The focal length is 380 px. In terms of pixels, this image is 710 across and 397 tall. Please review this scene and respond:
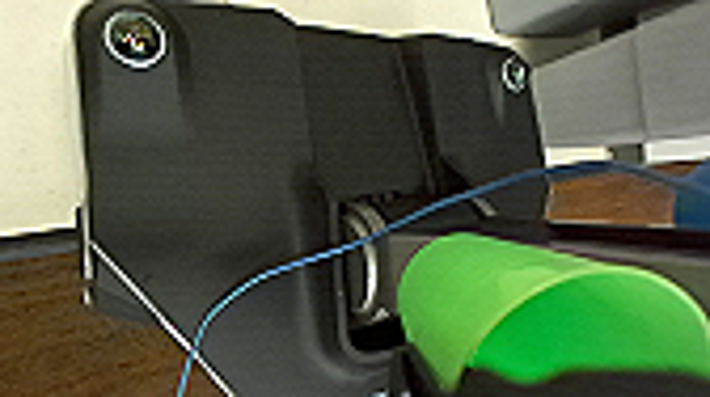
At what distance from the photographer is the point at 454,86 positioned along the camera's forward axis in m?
0.571

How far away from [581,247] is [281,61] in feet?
1.173

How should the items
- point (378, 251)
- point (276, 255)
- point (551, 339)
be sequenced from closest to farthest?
1. point (551, 339)
2. point (378, 251)
3. point (276, 255)

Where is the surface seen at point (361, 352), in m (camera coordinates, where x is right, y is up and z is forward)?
(0.007, -0.162, 0.402)

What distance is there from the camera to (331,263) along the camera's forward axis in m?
0.395

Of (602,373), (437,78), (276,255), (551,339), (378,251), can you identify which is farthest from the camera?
(437,78)

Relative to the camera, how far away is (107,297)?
1.188ft

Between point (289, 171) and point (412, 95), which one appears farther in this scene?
point (412, 95)

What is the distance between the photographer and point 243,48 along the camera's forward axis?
1.404 ft

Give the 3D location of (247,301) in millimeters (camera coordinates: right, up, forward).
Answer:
(-109, -105, 388)

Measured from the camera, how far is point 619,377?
2.84 inches

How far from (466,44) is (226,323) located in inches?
20.36

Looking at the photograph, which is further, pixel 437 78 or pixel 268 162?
pixel 437 78

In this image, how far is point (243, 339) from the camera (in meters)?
0.381

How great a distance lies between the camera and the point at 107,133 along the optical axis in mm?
362

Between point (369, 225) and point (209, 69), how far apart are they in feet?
0.787

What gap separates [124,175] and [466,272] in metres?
0.341

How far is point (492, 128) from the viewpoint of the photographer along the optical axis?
1.954 feet

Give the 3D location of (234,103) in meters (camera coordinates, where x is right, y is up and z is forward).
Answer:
(-0.130, 0.103, 0.416)

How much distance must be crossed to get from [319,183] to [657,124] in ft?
2.039

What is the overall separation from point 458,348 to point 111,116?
0.382 meters

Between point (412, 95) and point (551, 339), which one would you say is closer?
point (551, 339)

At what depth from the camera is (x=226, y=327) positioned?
37.8cm
